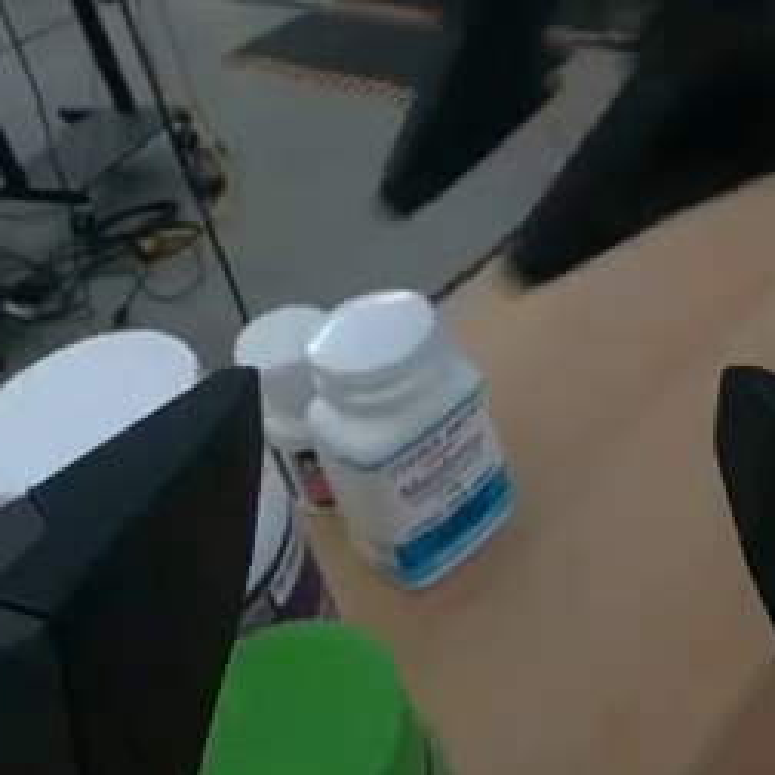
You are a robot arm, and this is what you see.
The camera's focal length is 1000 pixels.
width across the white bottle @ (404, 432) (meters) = 0.051
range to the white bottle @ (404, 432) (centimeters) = 28.6
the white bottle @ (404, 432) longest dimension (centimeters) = 8.9
